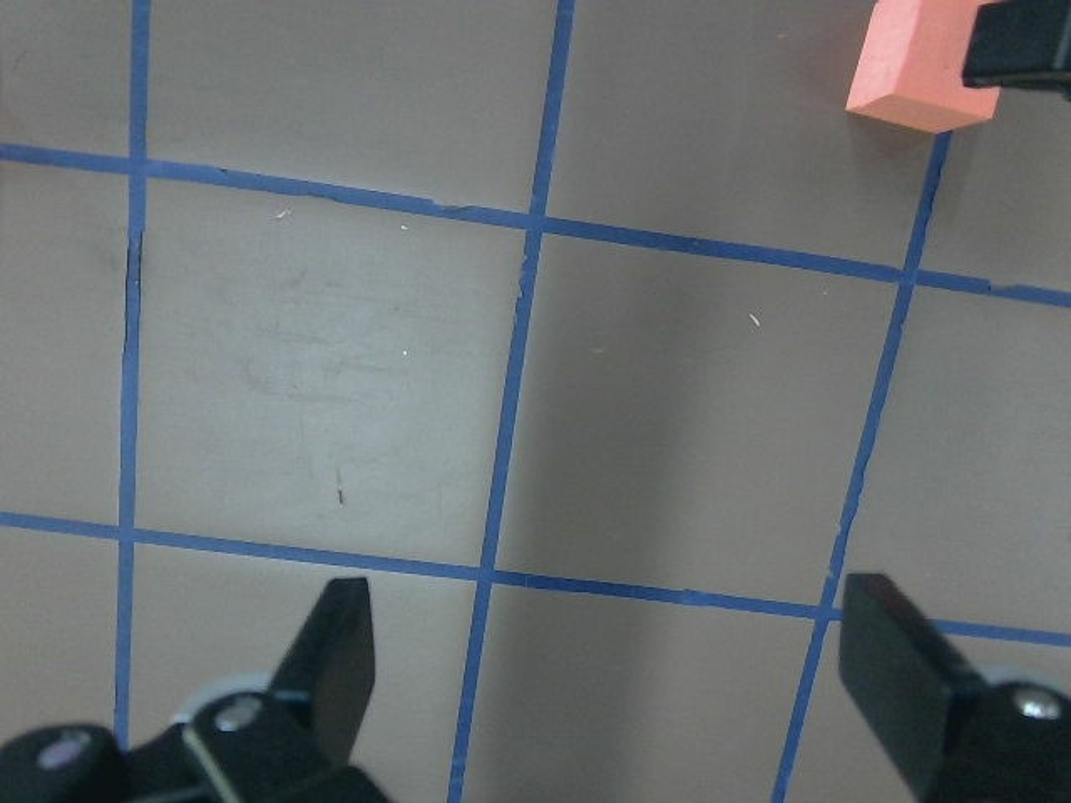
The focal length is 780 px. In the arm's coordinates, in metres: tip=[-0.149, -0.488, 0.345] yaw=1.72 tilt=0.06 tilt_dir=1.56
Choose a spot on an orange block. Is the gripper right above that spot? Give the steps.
Orange block: at (909, 84)
Going straight down, the gripper lands at: (547, 343)
Error right in the image ~ 0.193 m
Error up in the image ~ 0.143 m
Image right, in the arm's axes = (cos(yaw), sin(yaw)) = (cos(1.72), sin(1.72)) = (-0.149, 0.989)
Image up, in the arm's axes = (-sin(yaw), cos(yaw)) = (-0.989, -0.149)
Move = error right * image right + error up * image up = 0.193 * (-0.149, 0.989) + 0.143 * (-0.989, -0.149) = (-0.170, 0.170) m
Target = tip + move = (-0.149, -0.488) + (-0.170, 0.170) = (-0.319, -0.318) m
Length of the move = sqrt((-0.170)**2 + 0.170**2) = 0.240 m
Lined up (within 0.02 m)? 0.240 >= 0.02, so no
